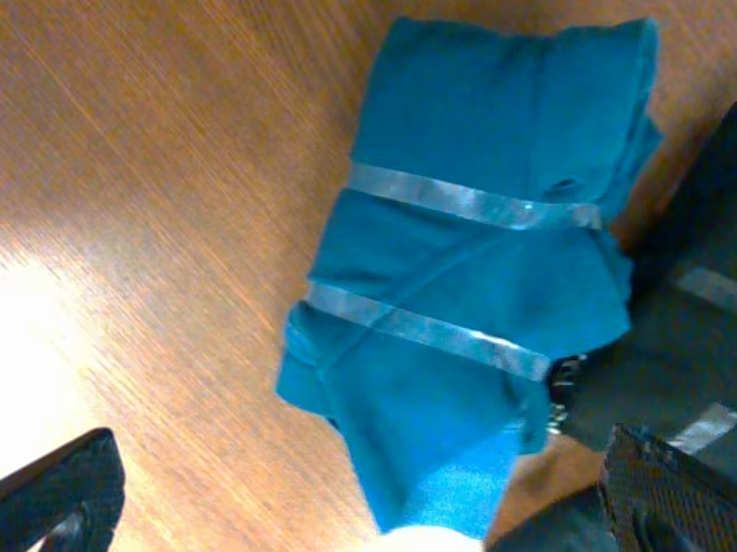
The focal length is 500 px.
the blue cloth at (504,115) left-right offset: Right 5.4 centimeters
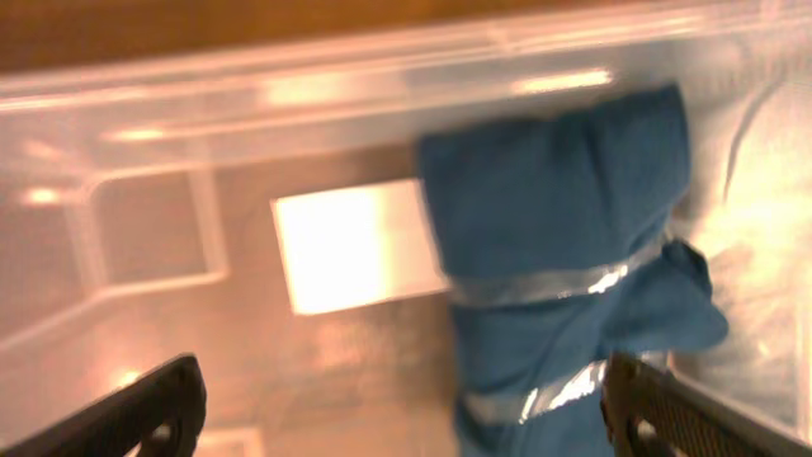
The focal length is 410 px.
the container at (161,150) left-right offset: Left 14.5 centimeters
